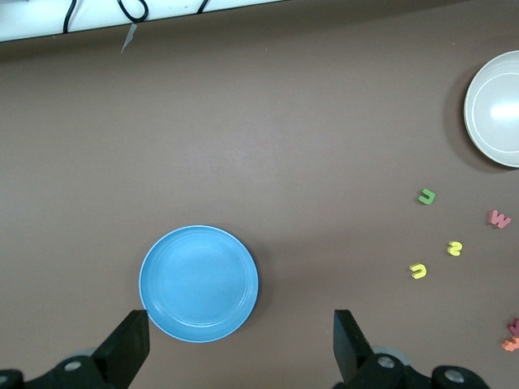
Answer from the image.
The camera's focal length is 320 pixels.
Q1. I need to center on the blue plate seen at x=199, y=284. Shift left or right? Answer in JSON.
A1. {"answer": "left"}

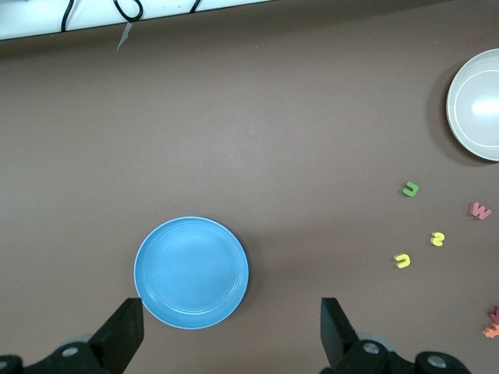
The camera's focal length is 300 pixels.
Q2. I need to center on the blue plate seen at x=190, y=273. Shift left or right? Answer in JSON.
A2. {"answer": "left"}

